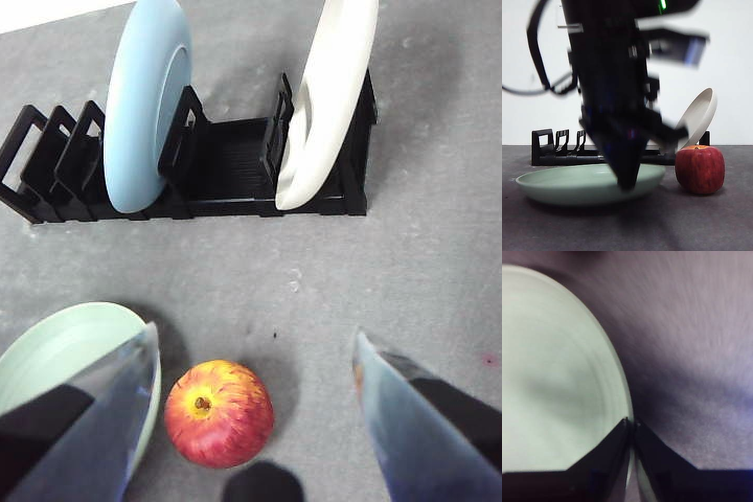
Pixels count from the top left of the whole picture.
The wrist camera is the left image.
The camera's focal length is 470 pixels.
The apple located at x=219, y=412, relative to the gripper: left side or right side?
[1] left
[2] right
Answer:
1
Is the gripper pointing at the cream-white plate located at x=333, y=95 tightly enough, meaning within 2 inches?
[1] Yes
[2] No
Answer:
2
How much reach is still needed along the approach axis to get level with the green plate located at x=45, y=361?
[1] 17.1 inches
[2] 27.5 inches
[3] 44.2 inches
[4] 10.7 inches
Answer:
4
